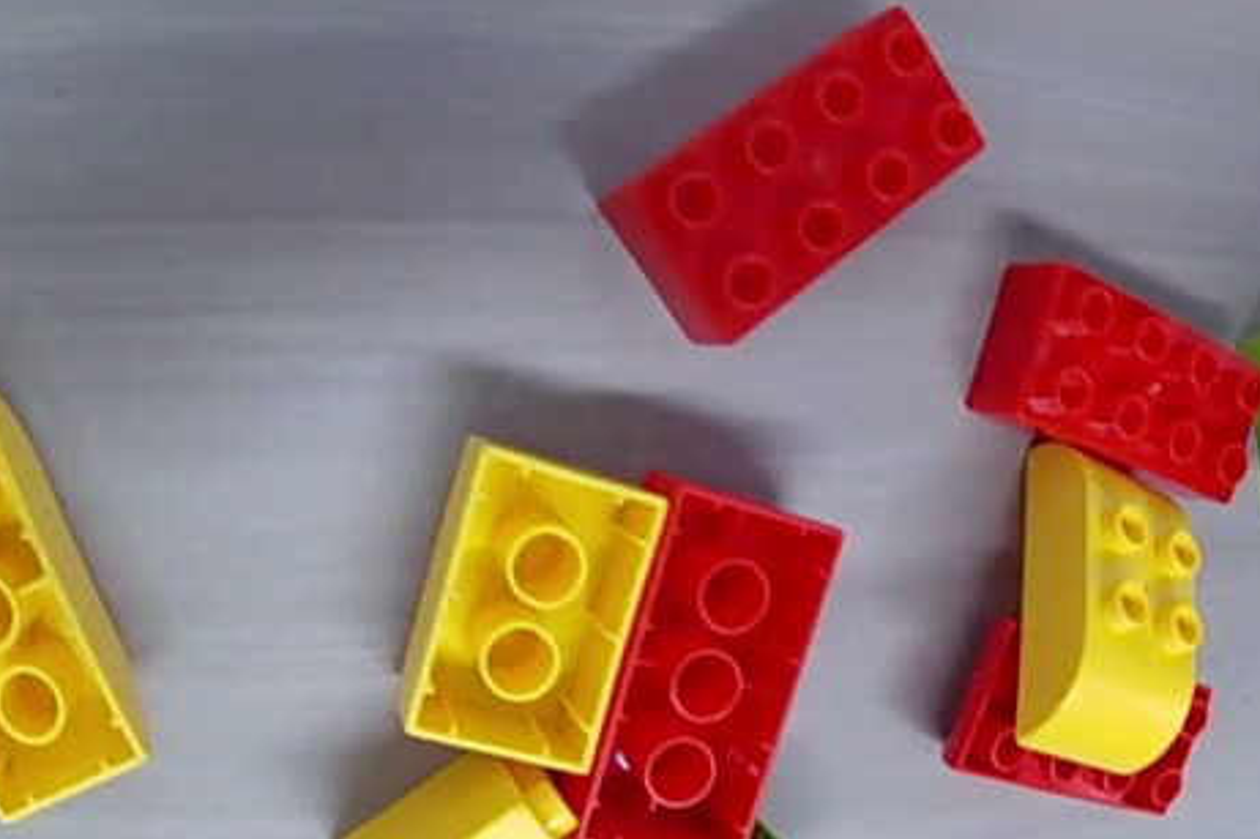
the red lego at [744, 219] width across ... 3.1 centimetres
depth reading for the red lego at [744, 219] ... 19.0 centimetres
